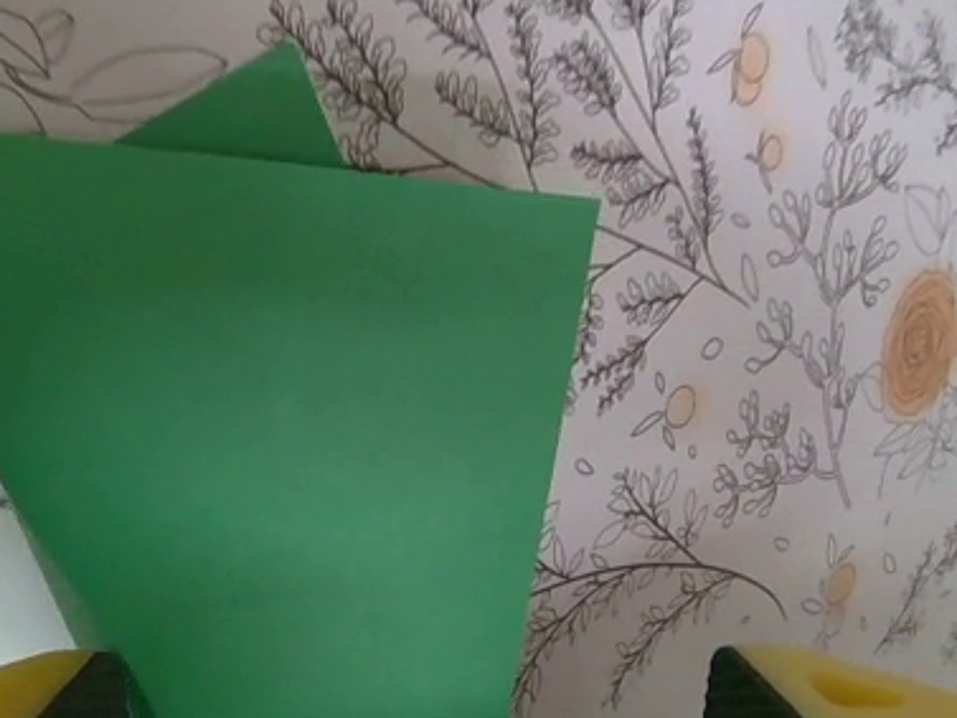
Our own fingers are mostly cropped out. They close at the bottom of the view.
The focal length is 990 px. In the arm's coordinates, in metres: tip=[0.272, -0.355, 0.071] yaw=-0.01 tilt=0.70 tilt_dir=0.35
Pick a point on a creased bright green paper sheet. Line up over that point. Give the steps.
Creased bright green paper sheet: pixel (262, 389)
Spot straight below the gripper: (195, 534)
Gap right in the image ~ 0.011 m
Gap up in the image ~ 0.017 m
Image right, in the arm's axes = (cos(yaw), sin(yaw)) = (cos(-0.01), sin(-0.01)) = (1.000, -0.010)
Image up, in the arm's axes = (-sin(yaw), cos(yaw)) = (0.010, 1.000)
Move = gap right * image right + gap up * image up = 0.011 * (1.000, -0.010) + 0.017 * (0.010, 1.000) = (0.011, 0.017) m
Target = tip + move = (0.272, -0.355) + (0.011, 0.017) = (0.283, -0.338) m
Length of the move = sqrt(0.011**2 + 0.017**2) = 0.02025 m
Already lined up (within 0.02 m)? 0.02025 >= 0.02, so no
